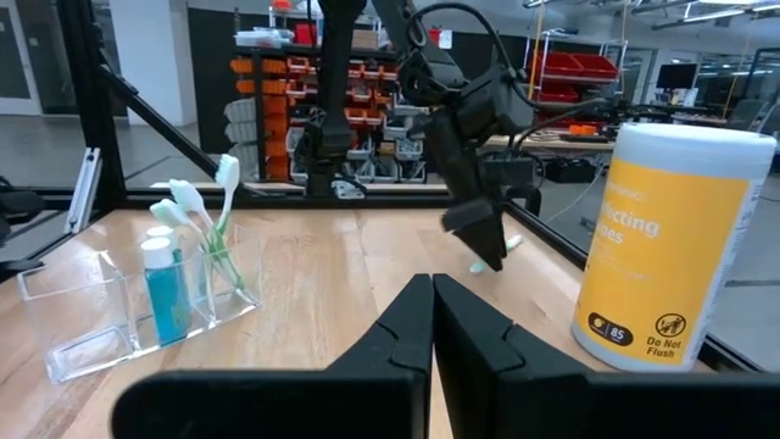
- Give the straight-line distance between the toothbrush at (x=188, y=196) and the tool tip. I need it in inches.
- 10.0 inches in a straight line.
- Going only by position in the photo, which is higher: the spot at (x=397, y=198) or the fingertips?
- In the photo, the spot at (x=397, y=198) appears higher than the fingertips.
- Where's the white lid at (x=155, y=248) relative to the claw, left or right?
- Going by the photo, left.
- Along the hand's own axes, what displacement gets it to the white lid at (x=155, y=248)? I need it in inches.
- You'd move 8.3 inches left, 3.2 inches down and 8.1 inches forward.
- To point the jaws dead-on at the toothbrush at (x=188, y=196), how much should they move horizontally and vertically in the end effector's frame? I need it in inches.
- Shift 6.5 inches left and 1.3 inches down.
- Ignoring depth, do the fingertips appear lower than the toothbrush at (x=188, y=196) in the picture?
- Yes.
